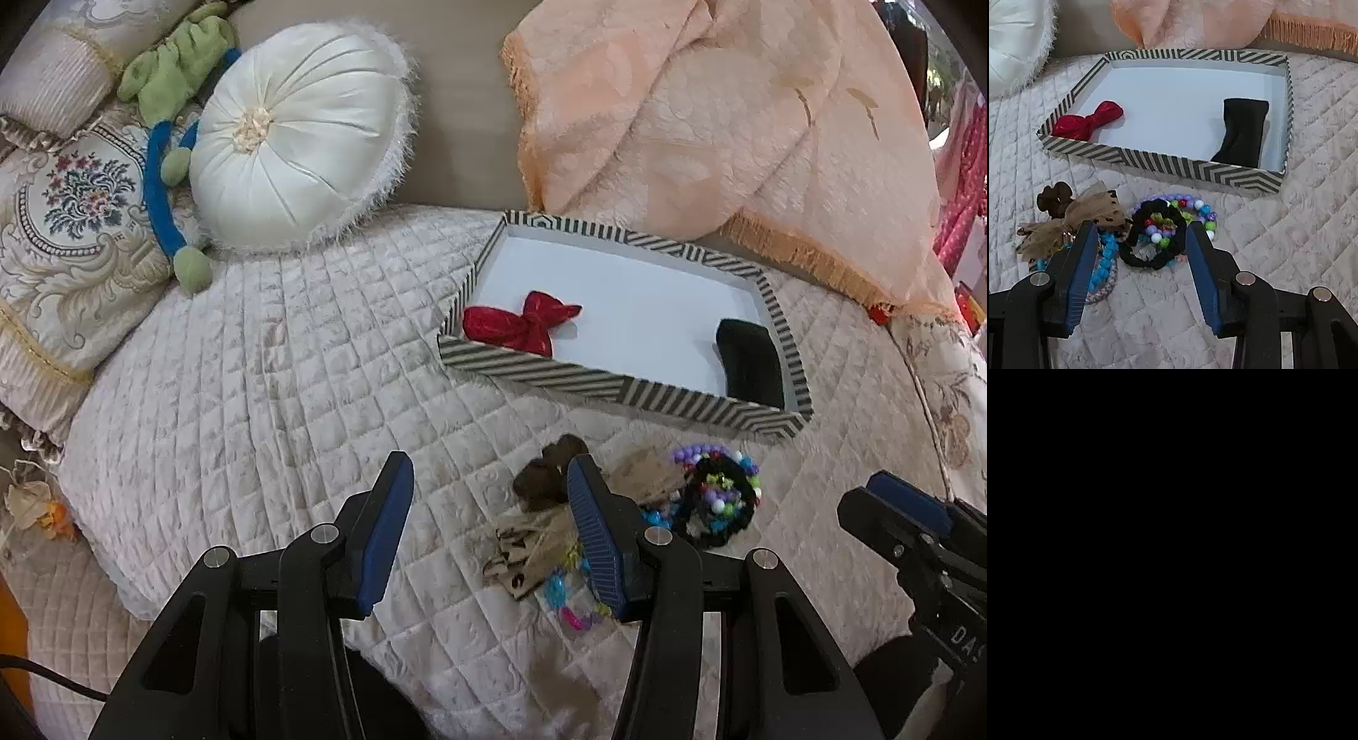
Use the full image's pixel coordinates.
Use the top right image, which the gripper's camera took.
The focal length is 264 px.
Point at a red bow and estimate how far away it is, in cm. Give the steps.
Location: (1088, 122)
Opposite edges: (1052, 136), (1123, 111)
Size in the image = sqrt((1123 - 1052)^2 + (136 - 111)^2) = 75 px
True size ≈ 11.0 cm
Depth = focal length * true size / size in the image = 264 * 11.0 / 75 = 38.7 cm
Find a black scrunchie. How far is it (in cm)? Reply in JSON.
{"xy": [1152, 243], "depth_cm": 24.7}
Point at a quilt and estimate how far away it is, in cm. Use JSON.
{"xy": [1348, 200], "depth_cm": 20.6}
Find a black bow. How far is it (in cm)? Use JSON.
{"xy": [1242, 132], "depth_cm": 26.3}
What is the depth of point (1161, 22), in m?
0.46
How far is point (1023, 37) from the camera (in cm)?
49.7
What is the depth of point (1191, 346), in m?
0.17
